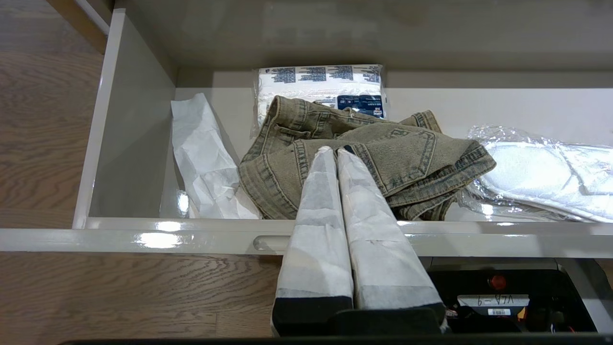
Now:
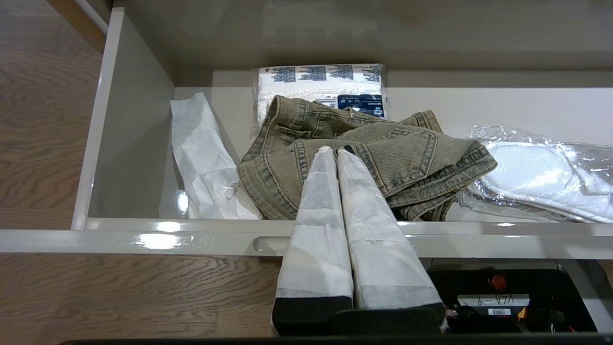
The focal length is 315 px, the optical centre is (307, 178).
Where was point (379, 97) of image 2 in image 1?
[379, 97]
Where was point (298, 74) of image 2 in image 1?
[298, 75]
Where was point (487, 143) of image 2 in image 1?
[486, 144]
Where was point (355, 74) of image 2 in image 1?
[355, 75]
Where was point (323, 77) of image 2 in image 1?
[323, 78]
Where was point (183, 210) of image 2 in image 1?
[183, 210]
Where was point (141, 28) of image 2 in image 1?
[142, 29]
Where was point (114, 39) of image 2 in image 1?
[115, 40]
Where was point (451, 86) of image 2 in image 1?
[451, 87]
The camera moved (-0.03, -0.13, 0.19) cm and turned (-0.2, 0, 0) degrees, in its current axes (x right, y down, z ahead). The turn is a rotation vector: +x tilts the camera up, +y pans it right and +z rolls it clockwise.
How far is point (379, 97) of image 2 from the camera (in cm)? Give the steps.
In image 1: (379, 97)
Lens distortion: small
With the camera's turn undone = (379, 97) rotated by (0.2, 0, 0) degrees = (379, 96)
Parallax in y = 96 - 97 = -1 px, too small to triangulate
Depth ~ 47.4 cm
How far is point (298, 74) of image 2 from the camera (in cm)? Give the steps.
In image 1: (298, 75)
Lens distortion: small
With the camera's turn undone = (298, 75) rotated by (0.2, 0, 0) degrees = (298, 74)
Parallax in x = 298 - 298 = 0 px, too small to triangulate
Depth ~ 48.0 cm
